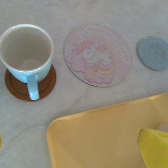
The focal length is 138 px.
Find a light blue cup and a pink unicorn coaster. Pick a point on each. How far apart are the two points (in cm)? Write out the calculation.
Light blue cup: at (26, 56), depth ≈ 29.0 cm
Pink unicorn coaster: at (98, 56), depth ≈ 35.0 cm
Gap across the image ≈ 16.5 cm
Depth gap = 35.0 − 29.0 = 6.0 cm
Straight-line distance = √(gap across the image² + depth gap²) = √(16.5² + 6.0²) = 17.6 cm
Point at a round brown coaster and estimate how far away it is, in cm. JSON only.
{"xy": [46, 85], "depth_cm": 30.1}
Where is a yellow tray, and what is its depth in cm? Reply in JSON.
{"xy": [108, 133], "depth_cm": 29.8}
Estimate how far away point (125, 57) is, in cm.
36.2
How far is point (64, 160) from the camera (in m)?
0.269
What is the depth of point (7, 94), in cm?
29.1
